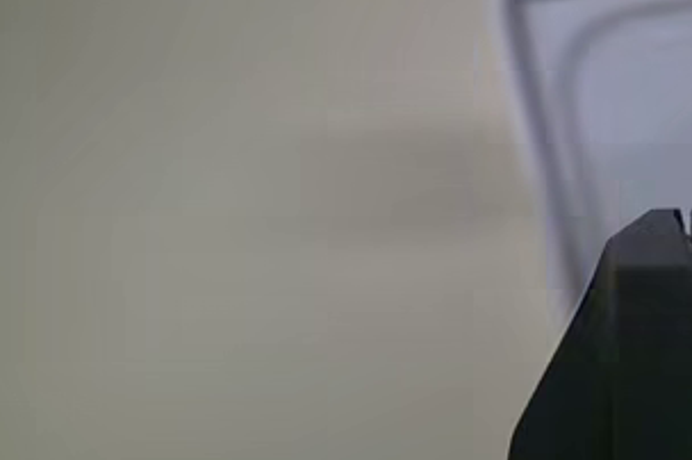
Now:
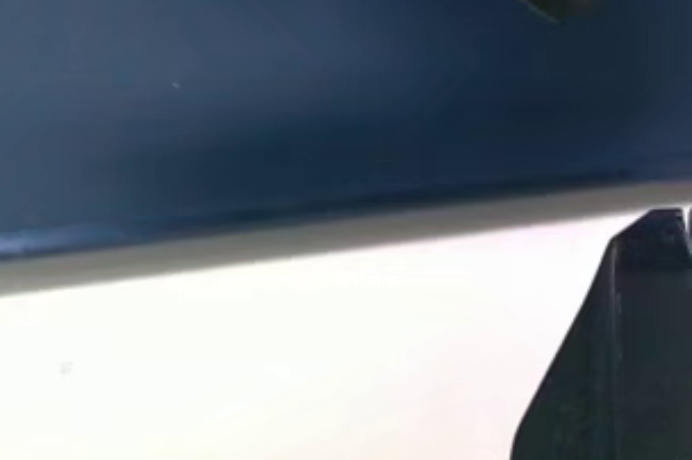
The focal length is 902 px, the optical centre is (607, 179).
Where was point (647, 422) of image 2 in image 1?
on the gripper
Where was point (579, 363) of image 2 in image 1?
on the gripper
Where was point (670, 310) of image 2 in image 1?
on the gripper
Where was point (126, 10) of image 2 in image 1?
out of view
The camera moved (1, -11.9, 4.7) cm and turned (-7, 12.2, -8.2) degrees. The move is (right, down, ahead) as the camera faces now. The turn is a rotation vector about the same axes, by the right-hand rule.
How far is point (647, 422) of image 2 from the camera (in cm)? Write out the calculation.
Match in image 1: it moves with the camera, so can't triangulate
Depth by eye: about 6.2 cm
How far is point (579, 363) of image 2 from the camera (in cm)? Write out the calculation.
Match in image 1: it moves with the camera, so can't triangulate
Depth by eye: about 7.0 cm
